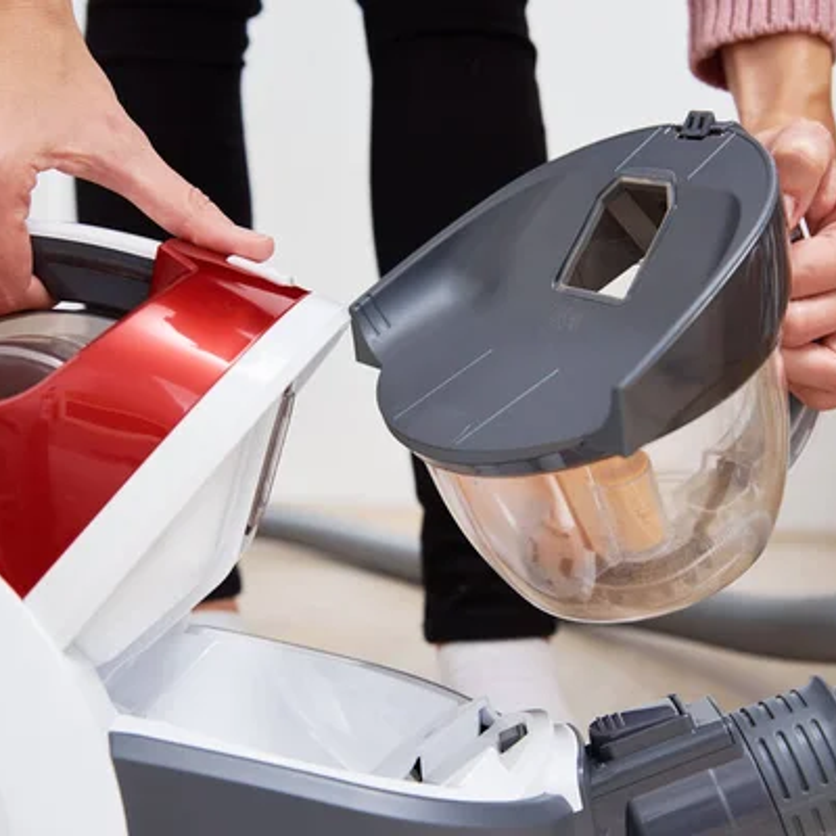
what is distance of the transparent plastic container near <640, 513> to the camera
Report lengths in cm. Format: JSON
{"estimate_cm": 66.5}
